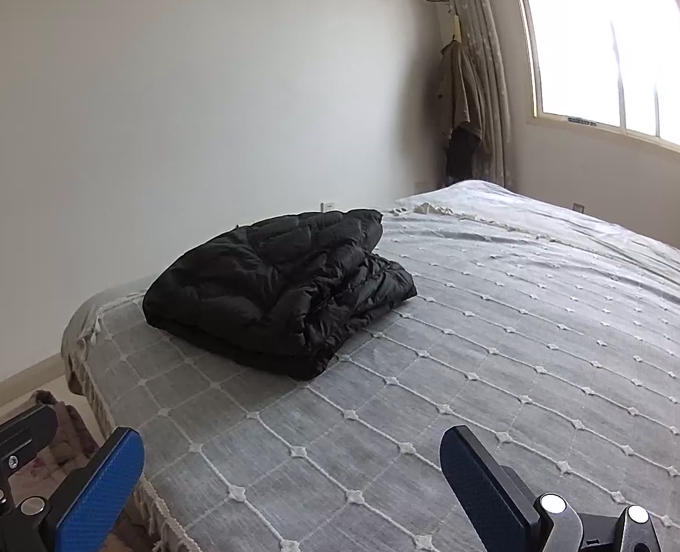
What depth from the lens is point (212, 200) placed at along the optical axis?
1236mm

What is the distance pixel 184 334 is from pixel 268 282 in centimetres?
14.0

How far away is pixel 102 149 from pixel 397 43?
1752 mm

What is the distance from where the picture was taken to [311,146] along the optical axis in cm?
152.4

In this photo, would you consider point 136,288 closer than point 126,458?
No

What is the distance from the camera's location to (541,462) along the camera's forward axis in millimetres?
226

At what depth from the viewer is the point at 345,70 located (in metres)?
1.567

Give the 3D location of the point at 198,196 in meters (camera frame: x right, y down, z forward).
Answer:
(-0.502, -0.301, 1.194)

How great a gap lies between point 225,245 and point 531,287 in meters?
0.487

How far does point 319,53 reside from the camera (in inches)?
56.33

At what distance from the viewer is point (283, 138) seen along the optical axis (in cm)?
140.3

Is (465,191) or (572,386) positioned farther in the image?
(465,191)

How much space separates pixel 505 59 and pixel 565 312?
2.452 m

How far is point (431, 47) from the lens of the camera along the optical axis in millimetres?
2053

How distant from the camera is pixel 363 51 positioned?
1.628 metres

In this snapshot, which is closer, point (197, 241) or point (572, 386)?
point (572, 386)

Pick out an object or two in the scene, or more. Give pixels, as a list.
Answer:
- folded black jacket (281,290)

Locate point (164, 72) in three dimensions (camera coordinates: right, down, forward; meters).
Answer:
(-0.563, -0.733, 0.970)
